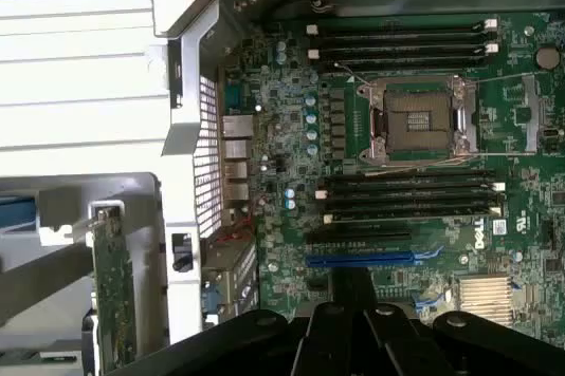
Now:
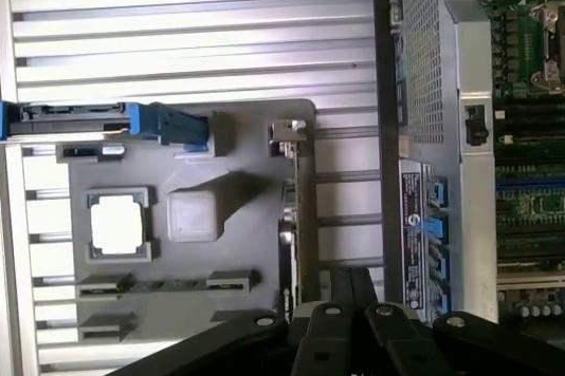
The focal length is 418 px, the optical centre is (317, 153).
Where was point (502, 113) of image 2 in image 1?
[323, 193]
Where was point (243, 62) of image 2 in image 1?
[89, 135]
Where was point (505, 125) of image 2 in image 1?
[335, 200]
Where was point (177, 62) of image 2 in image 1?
[25, 135]
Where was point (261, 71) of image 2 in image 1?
[107, 144]
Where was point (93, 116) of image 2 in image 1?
out of view
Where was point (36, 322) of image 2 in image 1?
out of view
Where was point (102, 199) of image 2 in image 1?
out of view
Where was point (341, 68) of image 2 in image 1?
hidden
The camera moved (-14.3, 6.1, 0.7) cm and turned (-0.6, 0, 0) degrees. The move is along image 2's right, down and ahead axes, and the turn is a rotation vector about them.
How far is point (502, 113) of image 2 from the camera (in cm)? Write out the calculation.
Same point in image 1: (323, 193)
Lens distortion: small
Corrected for the turn = (323, 193) rotated by (0.6, 0, 0) degrees = (323, 189)
Disparity in x = 323 - 502 = -179 px
Pixels from centre = 323 - 317 = 6 px
Depth = (focal length * move right - pixels from centre * move ahead) / disparity = (418 * (-14.3) - 6 * 0.7) / (-179) = (-5977.4 - 4.2) / (-179) = -5981.6 / (-179) = 33.4 cm
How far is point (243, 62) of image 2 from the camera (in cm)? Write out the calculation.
Same point in image 1: (89, 135)
Lens distortion: small
Corrected for the turn = (89, 135) rotated by (0.6, 0, 0) degrees = (89, 131)
Disparity in x = 89 - 243 = -154 px
Pixels from centre = 89 - 317 = -228 px
Depth = (focal length * move right - pixels from centre * move ahead) / disparity = (418 * (-14.3) - (-228) * 0.7) / (-154) = (-5977.4 - (-159.6)) / (-154) = -5817.8 / (-154) = 37.8 cm
